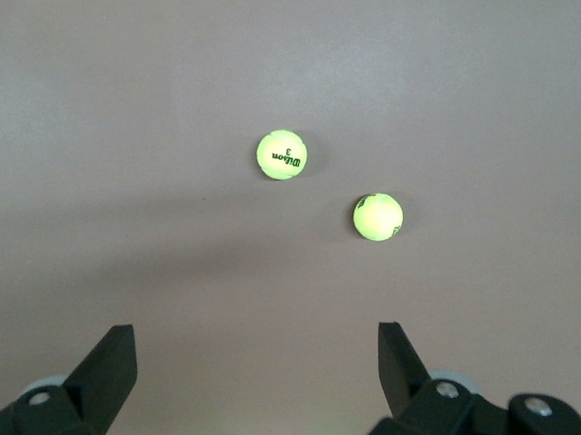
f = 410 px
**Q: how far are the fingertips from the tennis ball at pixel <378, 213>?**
43.0 centimeters

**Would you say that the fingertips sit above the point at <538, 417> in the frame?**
yes

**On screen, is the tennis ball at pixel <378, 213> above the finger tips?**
yes

